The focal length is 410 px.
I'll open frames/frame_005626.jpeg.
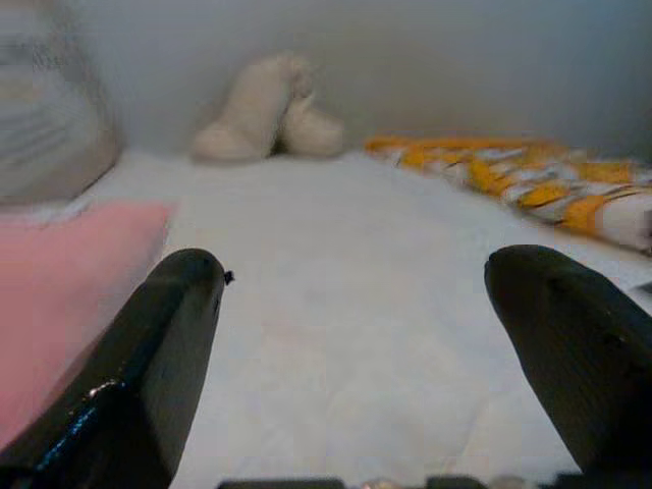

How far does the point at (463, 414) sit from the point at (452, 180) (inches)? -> The direct distance between the point at (452, 180) and the point at (463, 414) works out to 30.9 in.
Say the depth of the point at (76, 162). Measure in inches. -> The point at (76, 162) sits 36.9 in from the camera.
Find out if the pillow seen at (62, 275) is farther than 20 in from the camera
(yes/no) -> No.
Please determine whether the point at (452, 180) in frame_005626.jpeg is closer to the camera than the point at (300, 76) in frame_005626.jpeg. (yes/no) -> Yes.
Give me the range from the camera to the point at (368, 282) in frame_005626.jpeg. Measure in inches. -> The camera sees the point at (368, 282) in frame_005626.jpeg at a depth of 23.0 in.
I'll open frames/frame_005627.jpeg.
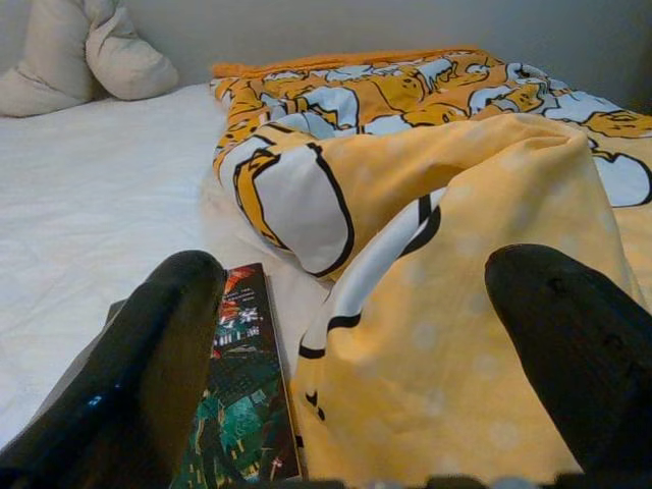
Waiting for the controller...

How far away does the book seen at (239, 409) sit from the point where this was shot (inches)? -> The book seen at (239, 409) has a depth from the camera of 10.1 in.
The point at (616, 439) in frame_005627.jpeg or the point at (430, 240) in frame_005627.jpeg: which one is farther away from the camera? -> Of the point at (616, 439) in frame_005627.jpeg and the point at (430, 240) in frame_005627.jpeg, the more remote from the camera is the point at (430, 240) in frame_005627.jpeg.
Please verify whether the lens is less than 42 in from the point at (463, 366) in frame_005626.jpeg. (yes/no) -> Yes.
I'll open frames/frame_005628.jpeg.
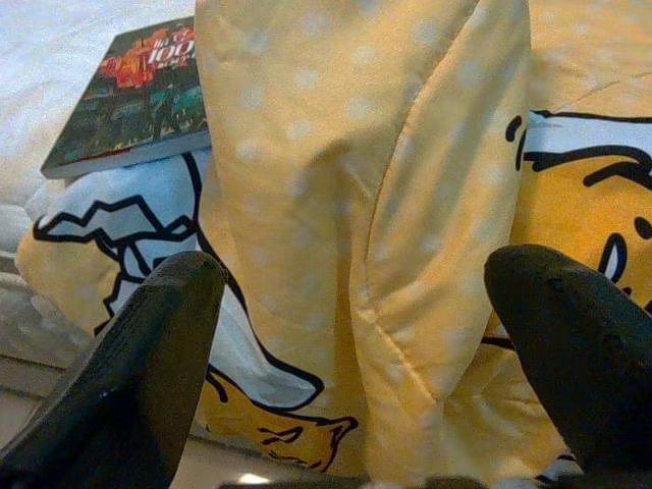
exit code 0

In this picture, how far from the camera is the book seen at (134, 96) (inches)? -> In camera coordinates, the book seen at (134, 96) has a depth of 12.9 in.
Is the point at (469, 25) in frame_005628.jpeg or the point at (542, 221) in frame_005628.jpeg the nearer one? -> The point at (469, 25) in frame_005628.jpeg and the point at (542, 221) in frame_005628.jpeg differ in depth, and the closer of them is the point at (469, 25) in frame_005628.jpeg.
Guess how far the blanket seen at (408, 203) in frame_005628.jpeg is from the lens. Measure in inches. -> Looking through the camera, the blanket seen at (408, 203) in frame_005628.jpeg is about 7.5 in away.
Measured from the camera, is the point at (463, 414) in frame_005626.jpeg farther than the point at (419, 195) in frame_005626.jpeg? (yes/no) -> No.
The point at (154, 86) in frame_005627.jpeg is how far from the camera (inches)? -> The point at (154, 86) in frame_005627.jpeg is at a depth of 42.7 in.
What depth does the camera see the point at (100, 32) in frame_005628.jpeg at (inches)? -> The point at (100, 32) in frame_005628.jpeg lies at roughly 17.7 in from the camera.
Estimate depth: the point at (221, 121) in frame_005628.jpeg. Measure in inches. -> The point at (221, 121) in frame_005628.jpeg is at a depth of 8.1 in.
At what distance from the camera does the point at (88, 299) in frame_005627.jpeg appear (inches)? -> The point at (88, 299) in frame_005627.jpeg is at a depth of 15.4 in.
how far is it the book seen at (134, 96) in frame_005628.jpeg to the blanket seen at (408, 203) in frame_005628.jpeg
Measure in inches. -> A straight line from the book seen at (134, 96) in frame_005628.jpeg to the blanket seen at (408, 203) in frame_005628.jpeg would be 10.0 in long.
